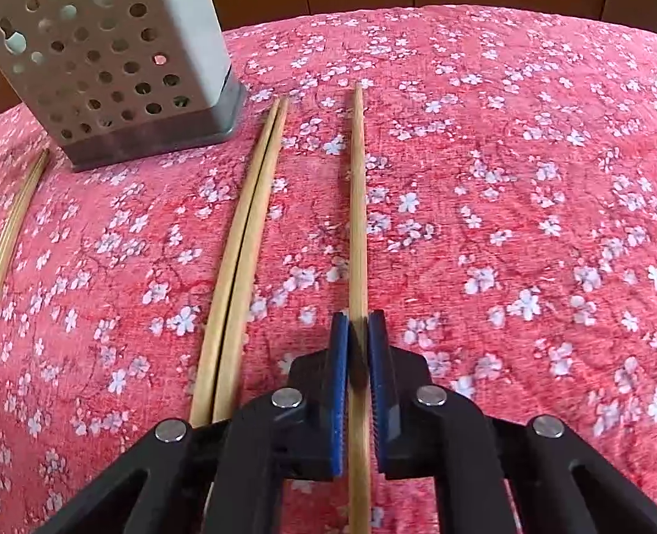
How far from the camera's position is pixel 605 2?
898mm

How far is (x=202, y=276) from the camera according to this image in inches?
6.04

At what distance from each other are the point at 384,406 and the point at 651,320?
0.391 feet

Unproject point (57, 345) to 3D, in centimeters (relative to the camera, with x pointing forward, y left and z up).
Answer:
(14.6, 13.2, -4.2)

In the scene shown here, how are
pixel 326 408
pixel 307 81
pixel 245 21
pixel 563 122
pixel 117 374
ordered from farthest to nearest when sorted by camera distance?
1. pixel 245 21
2. pixel 307 81
3. pixel 563 122
4. pixel 117 374
5. pixel 326 408

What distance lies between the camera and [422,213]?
0.500ft

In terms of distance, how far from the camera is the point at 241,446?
0.221 feet

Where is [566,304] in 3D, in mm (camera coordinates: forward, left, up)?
(121, -88, -16)

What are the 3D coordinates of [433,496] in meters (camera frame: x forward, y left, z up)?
(0.100, -0.031, -0.073)

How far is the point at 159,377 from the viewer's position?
133 millimetres

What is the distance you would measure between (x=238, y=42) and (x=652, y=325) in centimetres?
32.4

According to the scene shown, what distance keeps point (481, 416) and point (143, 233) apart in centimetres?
16.4

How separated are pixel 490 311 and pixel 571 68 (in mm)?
197

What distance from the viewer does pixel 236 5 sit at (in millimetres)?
1098

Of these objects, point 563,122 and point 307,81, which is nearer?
point 563,122

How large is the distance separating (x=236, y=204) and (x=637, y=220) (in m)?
0.19

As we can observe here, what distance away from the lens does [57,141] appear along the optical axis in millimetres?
191

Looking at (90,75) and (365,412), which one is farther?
(90,75)

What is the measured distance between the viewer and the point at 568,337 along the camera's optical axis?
0.376 feet

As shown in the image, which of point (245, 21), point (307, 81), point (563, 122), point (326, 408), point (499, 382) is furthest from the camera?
point (245, 21)

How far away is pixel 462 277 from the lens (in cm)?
13.5

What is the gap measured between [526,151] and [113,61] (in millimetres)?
212

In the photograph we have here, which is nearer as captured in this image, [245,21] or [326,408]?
[326,408]
